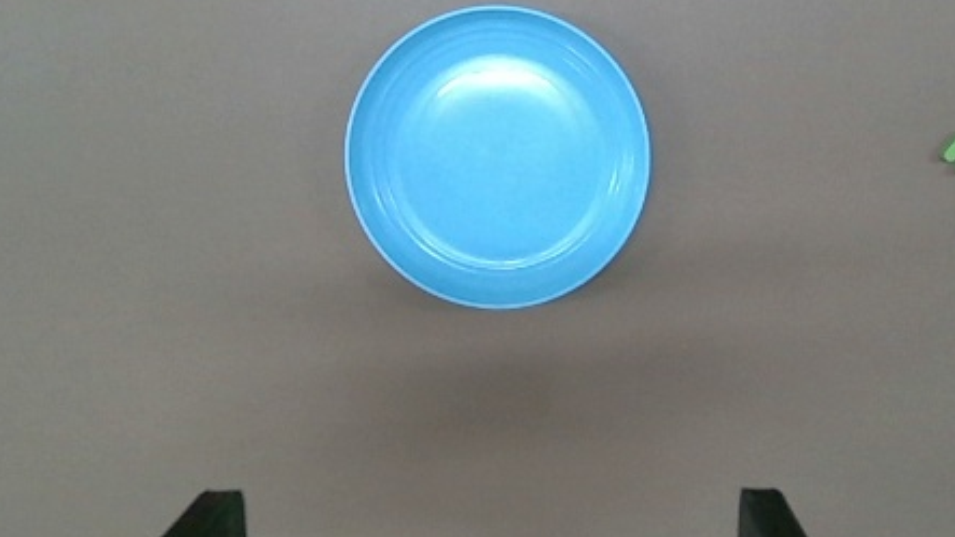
Report fingertip-to-blue plate at [499, 156] range. (in inches) Reply in plain English.
Answer:
Measured from the fingertips, the blue plate at [499, 156] is 15.9 in away.
